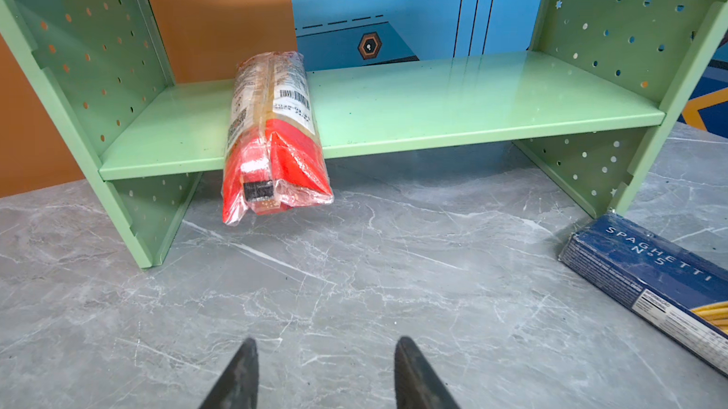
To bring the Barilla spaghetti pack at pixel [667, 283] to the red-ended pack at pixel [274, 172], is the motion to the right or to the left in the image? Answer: Left
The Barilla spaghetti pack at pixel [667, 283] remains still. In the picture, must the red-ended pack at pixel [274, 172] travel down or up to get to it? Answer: Down
